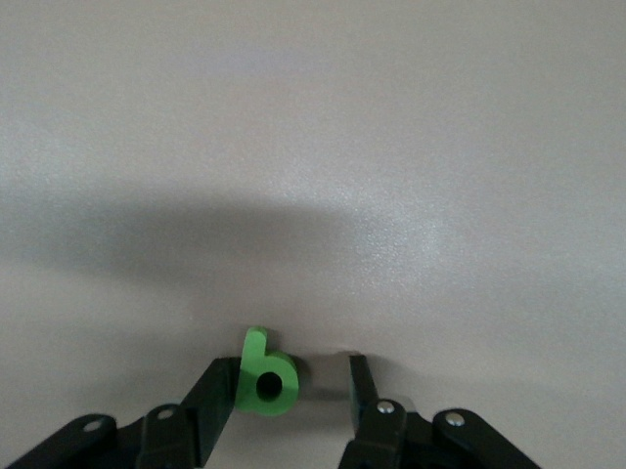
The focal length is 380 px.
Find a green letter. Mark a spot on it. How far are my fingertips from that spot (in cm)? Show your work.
Where the fingertips would meet: pixel (290, 373), depth ≈ 16.4 cm
Green letter: pixel (283, 369), depth ≈ 14.4 cm
Ahead = object depth - fingertip depth = 14.4 - 16.4 = -2.0 cm
Right of the fingertips ≈ -0.1 cm
Down from the fingertips ≈ -0.9 cm
Straight-line distance = √(ahead² + right² + down²) = √((-2.0)² + (-0.1)² + (-0.9)²) = 2.2 cm
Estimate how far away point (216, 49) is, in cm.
14.9
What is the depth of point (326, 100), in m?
0.151
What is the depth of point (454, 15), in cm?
15.3
